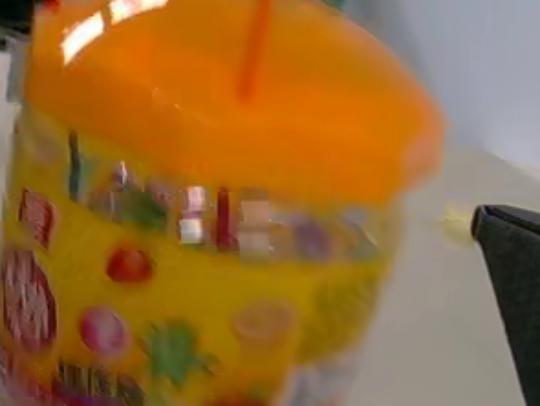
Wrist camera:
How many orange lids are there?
There is one orange lid.
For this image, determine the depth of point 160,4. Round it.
~0.22 m.
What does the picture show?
A container with an orange top and a yellow label printed with colorful pictures fills much of the view, with a pale surface behind it and a dark gripper finger at the right edge.
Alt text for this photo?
Blurry close-up of a container with an orange lid and a colorful yellow label.
